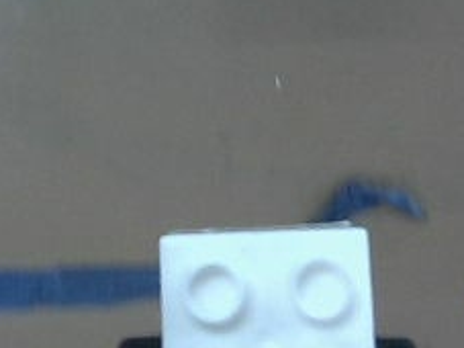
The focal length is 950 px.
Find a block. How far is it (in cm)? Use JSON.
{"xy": [266, 310], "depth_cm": 13.8}
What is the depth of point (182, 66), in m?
0.245
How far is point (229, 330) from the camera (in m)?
0.138
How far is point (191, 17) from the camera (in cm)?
24.6
